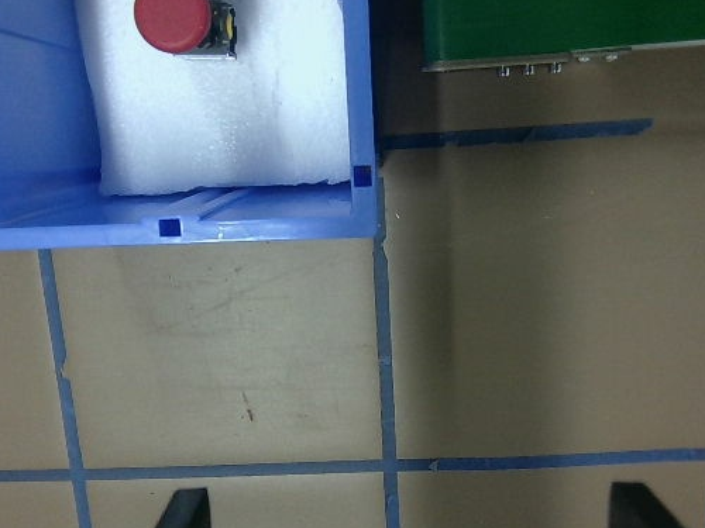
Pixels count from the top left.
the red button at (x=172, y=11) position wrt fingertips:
left by 10 cm, up by 17 cm and forward by 18 cm
